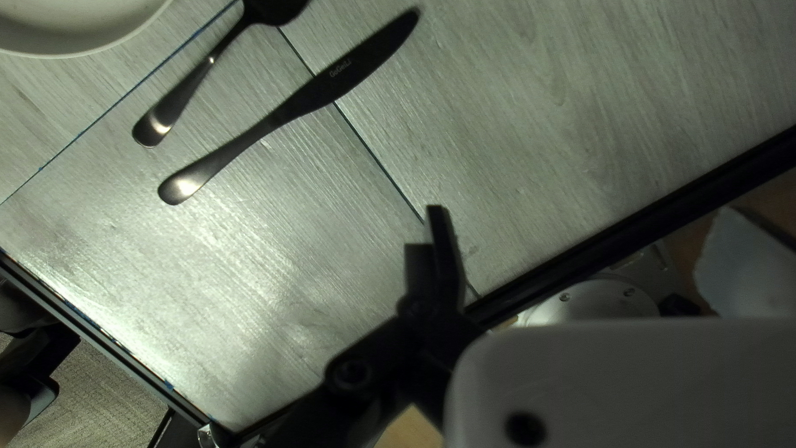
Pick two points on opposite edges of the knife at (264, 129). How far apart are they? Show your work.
Real size ≈ 24.0 cm
Opposite edges: (163, 200), (416, 24)
Apparent size = √((416 − 163)² + (200 − 24)²) = 308 px
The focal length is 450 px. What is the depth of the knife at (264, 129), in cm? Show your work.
Depth = focal length × real size / apparent size = 450 × 24.0 / 308 = 35.1 cm
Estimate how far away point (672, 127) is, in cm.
34.1
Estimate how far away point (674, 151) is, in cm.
34.9
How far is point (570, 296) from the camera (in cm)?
39.7
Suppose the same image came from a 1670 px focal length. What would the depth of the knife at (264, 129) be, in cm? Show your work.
Depth = focal length × real size / apparent size = 1670 × 24.0 / 308 = 130.1 cm
